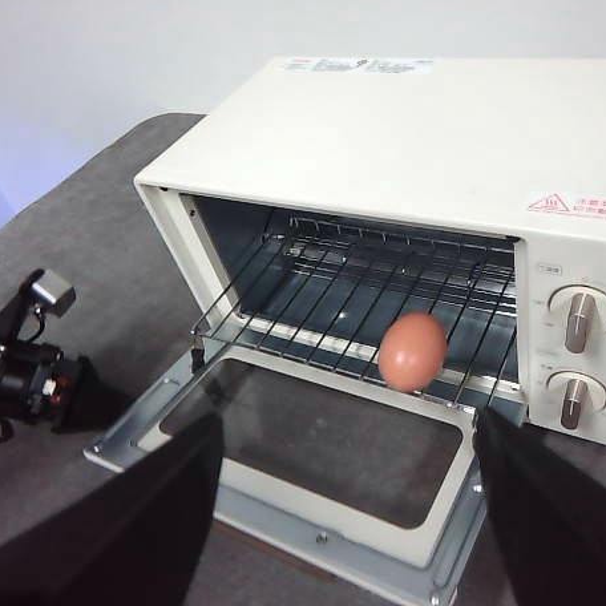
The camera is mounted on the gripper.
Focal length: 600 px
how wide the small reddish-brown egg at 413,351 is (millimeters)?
44 mm
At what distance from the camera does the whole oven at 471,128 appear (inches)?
16 in
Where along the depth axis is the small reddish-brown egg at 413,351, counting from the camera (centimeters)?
41 cm
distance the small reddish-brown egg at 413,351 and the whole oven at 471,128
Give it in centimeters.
16 cm
